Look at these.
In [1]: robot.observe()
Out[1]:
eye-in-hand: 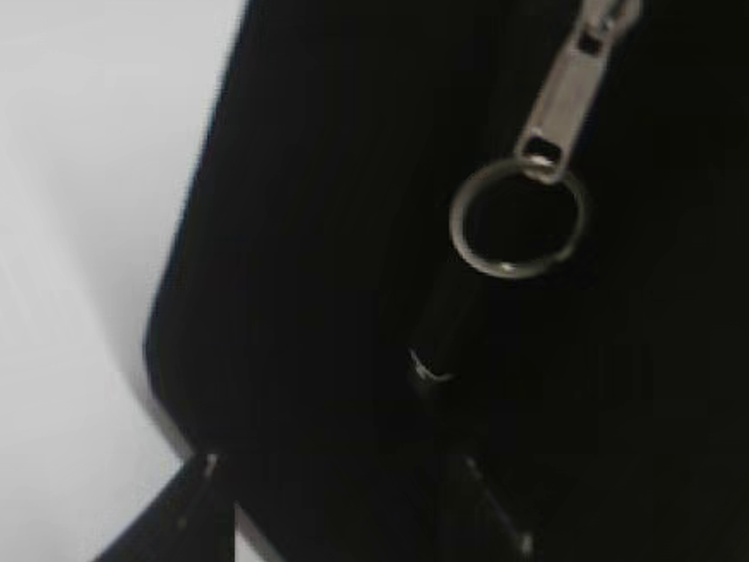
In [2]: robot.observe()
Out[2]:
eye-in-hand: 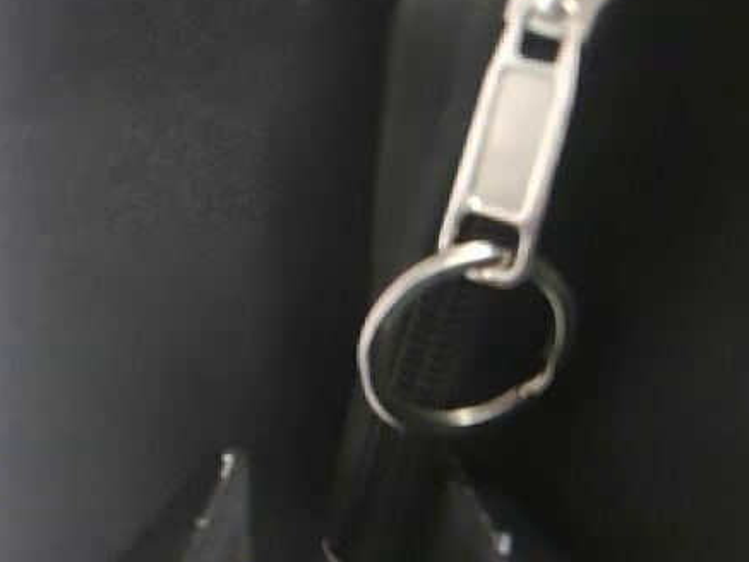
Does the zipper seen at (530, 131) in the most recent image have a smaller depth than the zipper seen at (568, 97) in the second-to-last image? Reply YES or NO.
YES.
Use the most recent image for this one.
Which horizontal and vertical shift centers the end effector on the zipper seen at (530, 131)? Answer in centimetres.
Right: 1.8 centimetres / up: 5.7 centimetres.
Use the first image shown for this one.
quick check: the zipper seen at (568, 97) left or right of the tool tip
Right.
